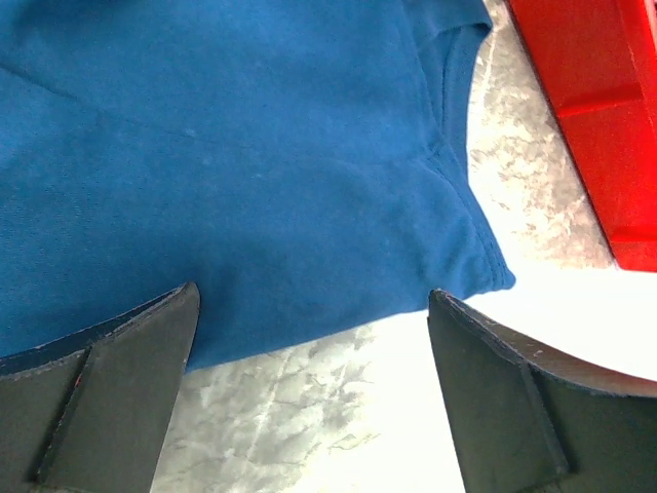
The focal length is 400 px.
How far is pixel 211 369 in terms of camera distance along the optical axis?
0.524 feet

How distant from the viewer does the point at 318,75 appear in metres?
0.18

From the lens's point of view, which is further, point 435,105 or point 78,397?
point 435,105

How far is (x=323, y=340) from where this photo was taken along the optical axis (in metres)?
0.19

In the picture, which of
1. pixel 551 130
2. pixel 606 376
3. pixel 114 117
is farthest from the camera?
pixel 551 130

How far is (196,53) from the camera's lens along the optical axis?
0.488 ft

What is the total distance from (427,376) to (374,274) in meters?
0.08

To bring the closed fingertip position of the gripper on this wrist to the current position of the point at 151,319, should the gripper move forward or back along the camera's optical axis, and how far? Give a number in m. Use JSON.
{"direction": "back", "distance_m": 0.039}

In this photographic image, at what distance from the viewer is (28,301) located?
0.12 m

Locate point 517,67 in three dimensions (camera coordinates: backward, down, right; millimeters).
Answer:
(-289, -132, 139)

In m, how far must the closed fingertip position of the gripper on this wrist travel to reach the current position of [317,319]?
0.04

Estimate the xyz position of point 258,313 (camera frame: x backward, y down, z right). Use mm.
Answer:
(-166, 27, -28)

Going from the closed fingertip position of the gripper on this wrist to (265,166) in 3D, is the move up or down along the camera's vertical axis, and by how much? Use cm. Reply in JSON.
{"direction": "up", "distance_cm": 5.2}

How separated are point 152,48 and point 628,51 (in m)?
0.28

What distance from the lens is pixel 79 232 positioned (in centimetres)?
12.7

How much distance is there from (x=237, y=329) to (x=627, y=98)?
294mm

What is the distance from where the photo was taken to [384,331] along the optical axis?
216 mm

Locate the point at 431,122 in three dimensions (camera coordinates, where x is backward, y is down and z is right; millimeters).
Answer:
(-226, -71, 59)

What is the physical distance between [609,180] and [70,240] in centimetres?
38.2

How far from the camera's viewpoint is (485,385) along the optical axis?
0.09 metres

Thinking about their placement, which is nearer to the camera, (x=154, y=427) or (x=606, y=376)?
(x=606, y=376)

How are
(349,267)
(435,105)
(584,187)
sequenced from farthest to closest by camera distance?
(584,187), (435,105), (349,267)

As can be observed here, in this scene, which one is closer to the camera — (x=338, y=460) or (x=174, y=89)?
(x=174, y=89)

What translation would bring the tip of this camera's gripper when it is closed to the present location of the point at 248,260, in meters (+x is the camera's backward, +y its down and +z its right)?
(-0.013, -0.013, -0.026)

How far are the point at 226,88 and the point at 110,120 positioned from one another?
0.04 meters

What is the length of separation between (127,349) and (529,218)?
0.29m

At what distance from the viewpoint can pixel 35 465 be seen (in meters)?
0.07
